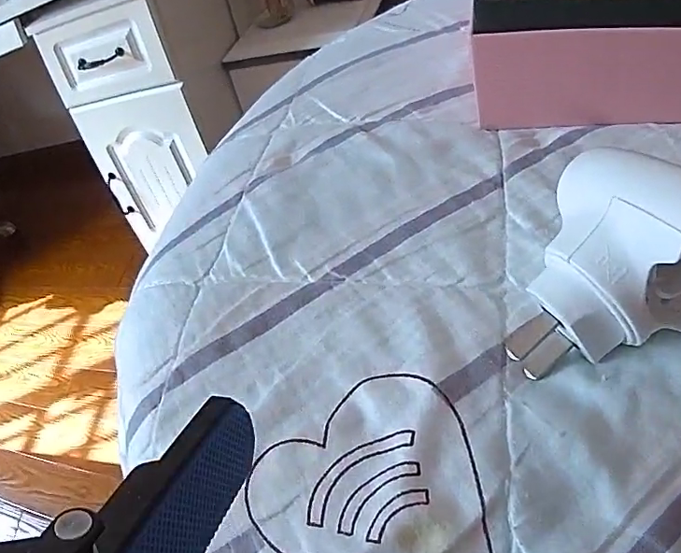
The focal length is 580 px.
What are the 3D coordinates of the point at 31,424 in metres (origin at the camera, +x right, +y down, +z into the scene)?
(-0.736, 0.342, 1.170)

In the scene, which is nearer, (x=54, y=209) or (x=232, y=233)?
(x=232, y=233)

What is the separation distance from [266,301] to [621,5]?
0.173 metres

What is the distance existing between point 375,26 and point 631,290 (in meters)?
0.268

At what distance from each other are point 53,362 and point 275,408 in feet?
4.345

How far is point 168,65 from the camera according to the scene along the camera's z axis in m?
0.935

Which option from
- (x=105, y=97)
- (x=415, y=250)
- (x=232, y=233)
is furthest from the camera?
(x=105, y=97)

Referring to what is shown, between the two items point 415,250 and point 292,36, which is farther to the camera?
point 292,36

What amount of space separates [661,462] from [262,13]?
46.23 inches

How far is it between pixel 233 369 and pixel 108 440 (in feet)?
3.481

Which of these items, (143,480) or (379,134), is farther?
(379,134)

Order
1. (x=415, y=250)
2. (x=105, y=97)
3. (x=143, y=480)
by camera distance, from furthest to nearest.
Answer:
(x=105, y=97) > (x=415, y=250) > (x=143, y=480)

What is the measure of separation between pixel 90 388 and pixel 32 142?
120.7cm

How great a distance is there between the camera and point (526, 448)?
0.137 metres

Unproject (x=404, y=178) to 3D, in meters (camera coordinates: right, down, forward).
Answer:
(0.025, -0.038, 0.222)

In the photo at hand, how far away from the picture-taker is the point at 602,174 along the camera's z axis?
14.1 cm

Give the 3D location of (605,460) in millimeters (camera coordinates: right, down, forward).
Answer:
(64, 48, 128)

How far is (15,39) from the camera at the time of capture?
927mm

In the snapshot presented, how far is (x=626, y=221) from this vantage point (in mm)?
128

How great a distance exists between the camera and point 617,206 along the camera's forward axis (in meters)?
0.132

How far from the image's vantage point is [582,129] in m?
0.220

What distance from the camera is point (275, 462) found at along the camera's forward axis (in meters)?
0.154

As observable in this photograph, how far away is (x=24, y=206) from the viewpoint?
1.817 metres
